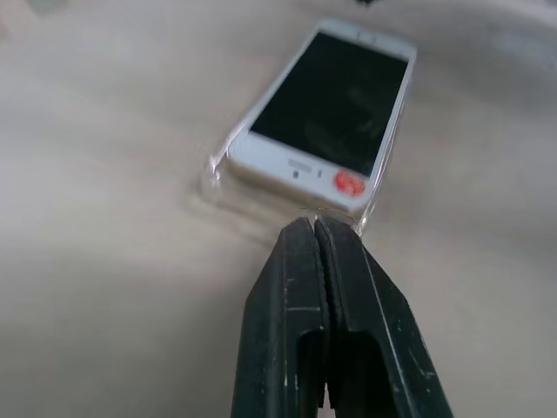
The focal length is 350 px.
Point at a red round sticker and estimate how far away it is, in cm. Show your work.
Position in the image: (349, 185)
Endpoints: (335, 177), (363, 192)
Span in pixels = sqrt((363 - 335)^2 + (192 - 177)^2) = 32 px
True span: about 1.1 cm
Distance from the camera = focal length * true span / span in pixels = 350 * 1.1 / 32 = 12.0 cm
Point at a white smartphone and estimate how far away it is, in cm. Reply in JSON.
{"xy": [306, 151], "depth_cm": 12.6}
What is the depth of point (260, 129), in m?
0.13
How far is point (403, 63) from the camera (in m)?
0.17
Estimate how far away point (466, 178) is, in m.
0.14
